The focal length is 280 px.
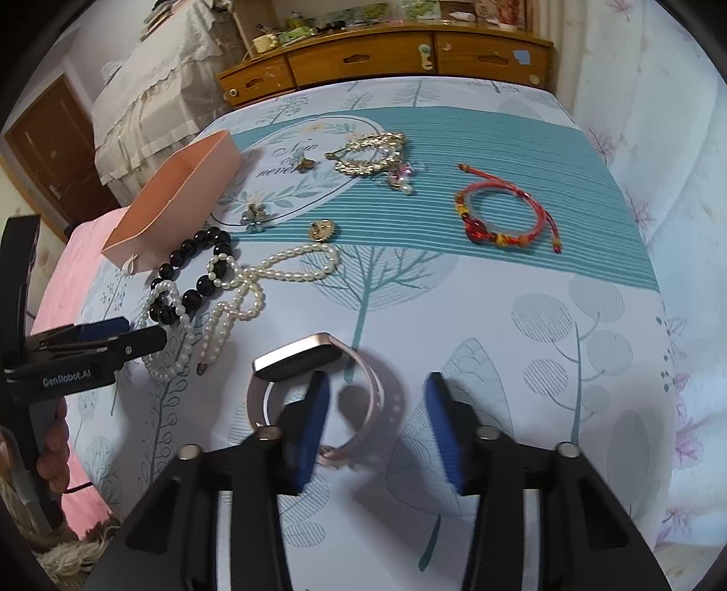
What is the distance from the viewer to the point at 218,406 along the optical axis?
0.460ft

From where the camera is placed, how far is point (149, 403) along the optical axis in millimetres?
149

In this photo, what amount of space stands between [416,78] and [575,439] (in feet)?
1.622

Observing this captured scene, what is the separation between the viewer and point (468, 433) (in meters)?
0.077

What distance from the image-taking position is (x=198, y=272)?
0.643 feet

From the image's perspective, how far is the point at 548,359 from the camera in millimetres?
121

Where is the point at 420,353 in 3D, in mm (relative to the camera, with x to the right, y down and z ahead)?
(22, 20, 136)

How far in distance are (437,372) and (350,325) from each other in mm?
55

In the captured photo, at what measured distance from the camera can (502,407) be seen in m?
0.116

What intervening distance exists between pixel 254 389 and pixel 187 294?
0.322ft

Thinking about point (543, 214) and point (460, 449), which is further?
point (543, 214)

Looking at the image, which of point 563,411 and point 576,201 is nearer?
point 563,411

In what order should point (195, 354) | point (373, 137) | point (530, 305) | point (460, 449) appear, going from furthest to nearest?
point (373, 137)
point (195, 354)
point (530, 305)
point (460, 449)

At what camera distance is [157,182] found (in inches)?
9.97

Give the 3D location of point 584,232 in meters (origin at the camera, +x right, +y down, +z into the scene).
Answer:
(0.148, -0.057, 0.151)

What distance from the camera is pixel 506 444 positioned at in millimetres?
69

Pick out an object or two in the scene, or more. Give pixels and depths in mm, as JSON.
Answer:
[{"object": "pink watch", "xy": [297, 359], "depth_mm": 125}]

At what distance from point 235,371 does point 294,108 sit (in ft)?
1.314
